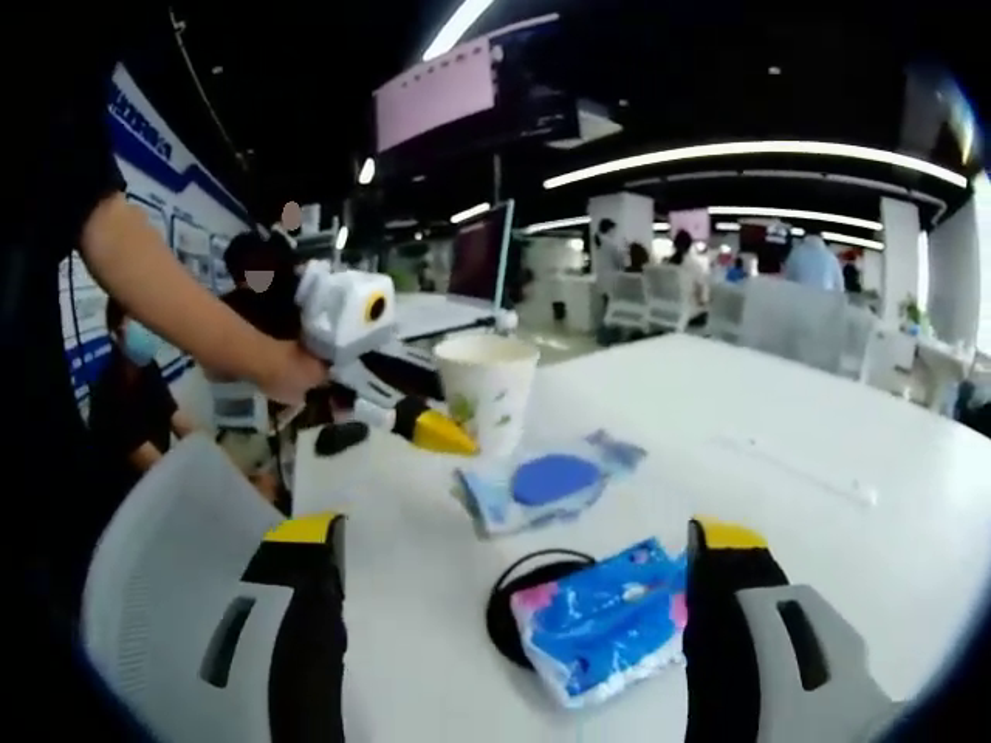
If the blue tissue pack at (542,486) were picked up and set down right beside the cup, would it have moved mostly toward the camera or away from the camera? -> toward the camera
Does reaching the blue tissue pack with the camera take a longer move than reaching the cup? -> yes
